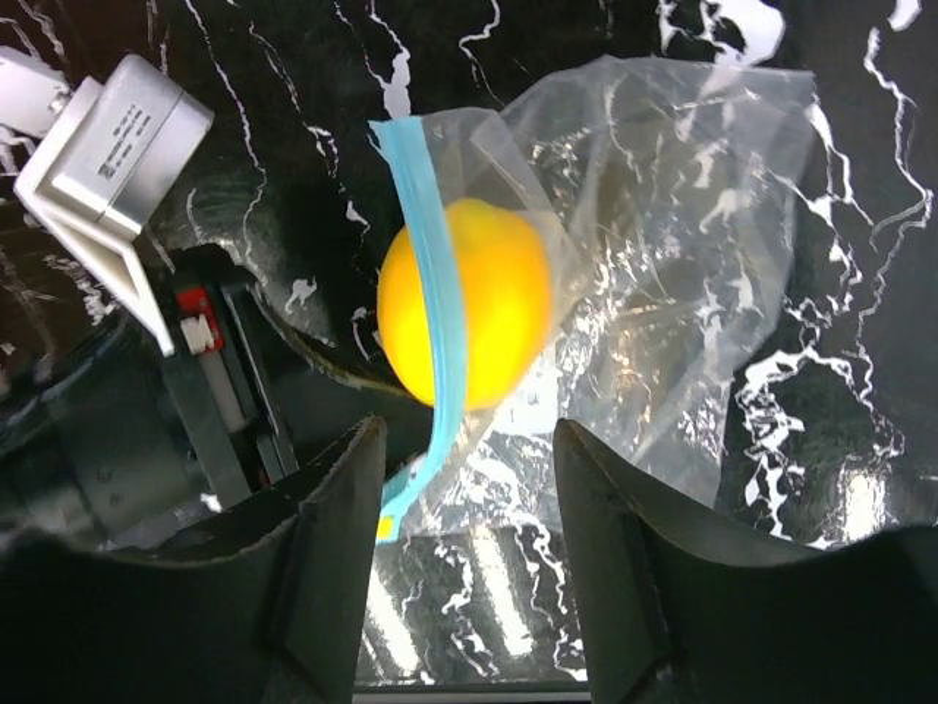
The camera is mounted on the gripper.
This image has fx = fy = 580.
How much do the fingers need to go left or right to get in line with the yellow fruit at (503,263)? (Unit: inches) right by 0.5 in
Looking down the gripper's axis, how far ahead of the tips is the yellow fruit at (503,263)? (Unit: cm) 6.9 cm
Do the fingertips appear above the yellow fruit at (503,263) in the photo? no
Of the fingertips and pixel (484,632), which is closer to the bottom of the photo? pixel (484,632)
